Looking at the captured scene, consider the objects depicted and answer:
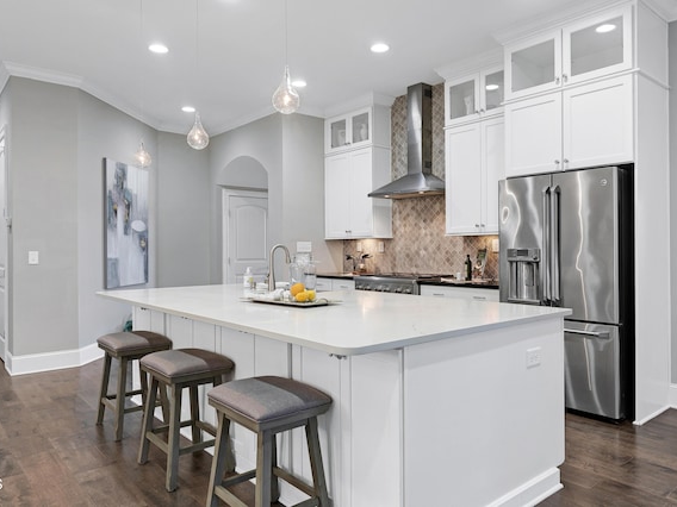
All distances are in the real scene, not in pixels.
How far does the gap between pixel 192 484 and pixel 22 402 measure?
7.22 feet

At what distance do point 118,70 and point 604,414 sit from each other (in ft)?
16.5

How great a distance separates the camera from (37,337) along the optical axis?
4979 mm

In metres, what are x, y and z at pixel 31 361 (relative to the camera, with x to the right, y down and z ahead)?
(-2.92, 1.03, 4.92)

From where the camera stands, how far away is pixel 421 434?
1.84 metres

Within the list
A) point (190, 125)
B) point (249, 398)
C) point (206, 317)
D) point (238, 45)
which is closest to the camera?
point (249, 398)

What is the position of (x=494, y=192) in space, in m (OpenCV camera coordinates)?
(1.38, -0.54, 4.52)

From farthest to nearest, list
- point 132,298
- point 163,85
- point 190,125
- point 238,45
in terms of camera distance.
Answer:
1. point 190,125
2. point 163,85
3. point 238,45
4. point 132,298

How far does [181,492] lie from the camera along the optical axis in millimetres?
2489

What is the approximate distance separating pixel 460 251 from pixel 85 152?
3.98m

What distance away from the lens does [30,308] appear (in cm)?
494

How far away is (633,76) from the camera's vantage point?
331cm

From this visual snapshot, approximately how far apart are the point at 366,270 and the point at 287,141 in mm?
1792

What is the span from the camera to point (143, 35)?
4.10 metres

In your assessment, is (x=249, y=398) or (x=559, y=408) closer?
(x=249, y=398)

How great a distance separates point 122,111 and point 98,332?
2542 mm

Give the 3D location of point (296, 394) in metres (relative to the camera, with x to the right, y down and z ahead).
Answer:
(-0.17, 0.55, 2.01)

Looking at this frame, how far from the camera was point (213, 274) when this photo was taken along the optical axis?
7.50 metres

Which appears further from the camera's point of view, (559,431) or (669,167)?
(669,167)

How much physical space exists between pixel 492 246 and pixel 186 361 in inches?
130

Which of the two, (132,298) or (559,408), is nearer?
(559,408)

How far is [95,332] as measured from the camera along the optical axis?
18.1 ft

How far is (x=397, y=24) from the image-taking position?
392 cm
